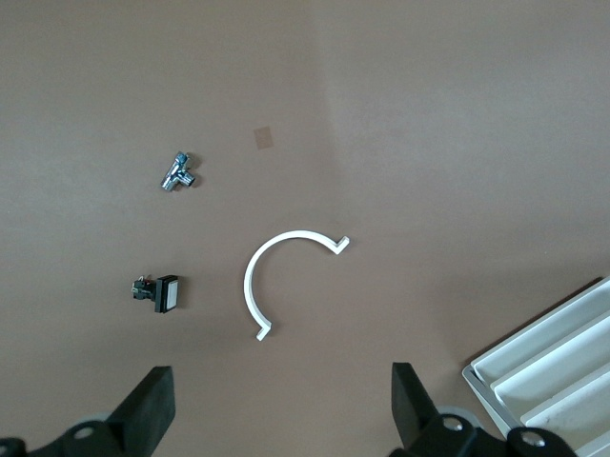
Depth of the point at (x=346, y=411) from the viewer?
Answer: 0.573 metres.
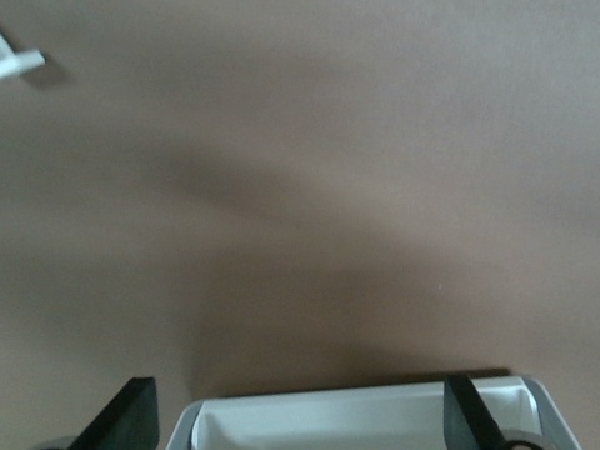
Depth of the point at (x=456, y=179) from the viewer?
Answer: 0.317 metres.
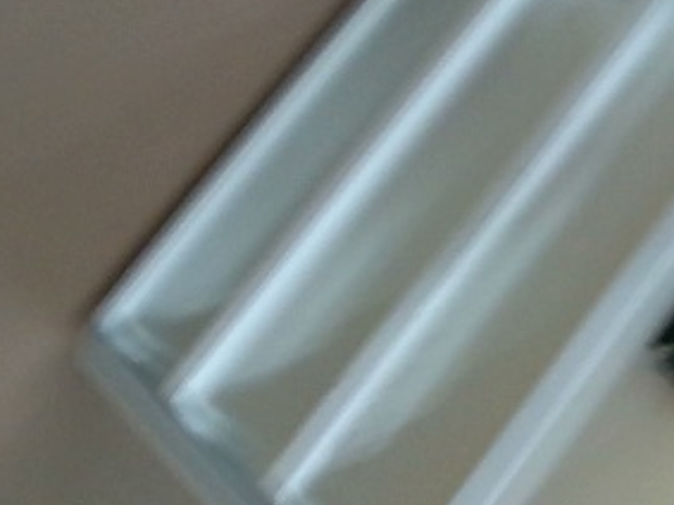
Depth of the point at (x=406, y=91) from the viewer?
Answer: 0.382 metres.
